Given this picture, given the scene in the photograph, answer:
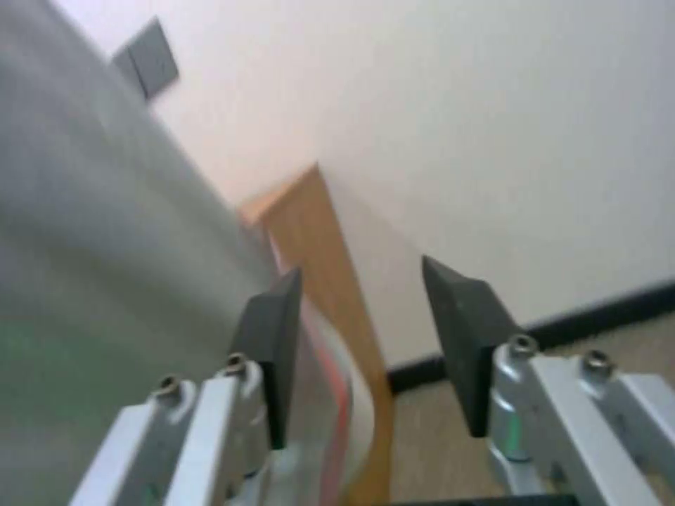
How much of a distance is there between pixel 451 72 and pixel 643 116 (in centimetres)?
32.1

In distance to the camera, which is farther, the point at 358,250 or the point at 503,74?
the point at 358,250

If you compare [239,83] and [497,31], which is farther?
[239,83]

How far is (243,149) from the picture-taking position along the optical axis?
720mm

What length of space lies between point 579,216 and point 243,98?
667 mm

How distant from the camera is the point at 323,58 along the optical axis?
25.35 inches

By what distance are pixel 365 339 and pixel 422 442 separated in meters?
0.187

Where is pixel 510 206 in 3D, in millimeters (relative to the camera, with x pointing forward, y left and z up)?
(646, -326, 71)

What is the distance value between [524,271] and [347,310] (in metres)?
0.353

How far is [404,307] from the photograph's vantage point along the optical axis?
2.431ft

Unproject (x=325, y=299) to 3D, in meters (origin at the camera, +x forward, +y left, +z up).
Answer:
(0.565, 0.021, -0.054)

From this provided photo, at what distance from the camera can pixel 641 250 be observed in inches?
24.44

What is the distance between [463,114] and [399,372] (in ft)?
1.425

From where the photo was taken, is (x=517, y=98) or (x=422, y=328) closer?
(x=517, y=98)

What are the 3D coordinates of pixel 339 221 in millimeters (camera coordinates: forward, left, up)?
(719, -3, 54)

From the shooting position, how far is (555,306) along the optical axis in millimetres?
677

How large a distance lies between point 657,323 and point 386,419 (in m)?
0.527

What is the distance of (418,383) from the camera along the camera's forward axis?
0.777 metres

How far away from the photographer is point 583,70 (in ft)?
1.866

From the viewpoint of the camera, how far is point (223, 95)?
0.699 meters

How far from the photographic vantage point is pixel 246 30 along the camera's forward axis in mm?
658
